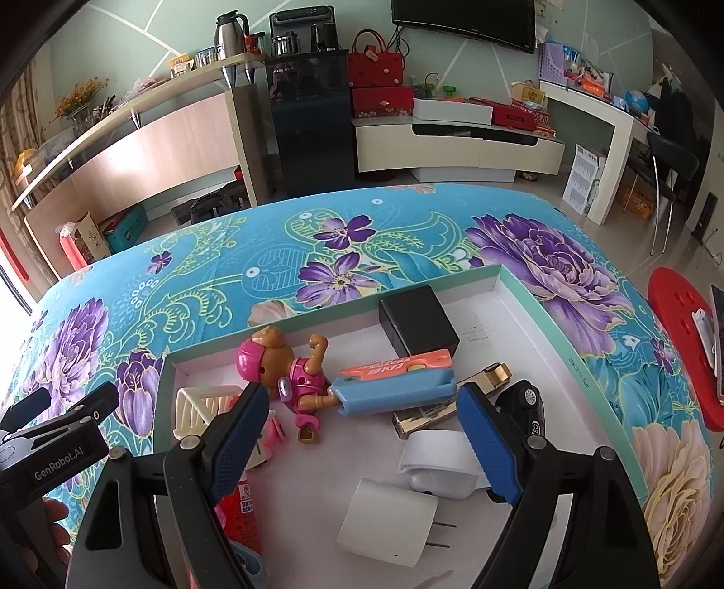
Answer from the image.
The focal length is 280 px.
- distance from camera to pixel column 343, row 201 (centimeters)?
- 33.6 cm
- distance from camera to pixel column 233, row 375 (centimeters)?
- 19.4 cm
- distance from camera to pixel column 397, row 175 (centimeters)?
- 137.2 cm
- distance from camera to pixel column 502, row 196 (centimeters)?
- 34.6 cm
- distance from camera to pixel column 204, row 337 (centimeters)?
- 22.2 cm
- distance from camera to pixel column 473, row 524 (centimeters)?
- 11.6 cm
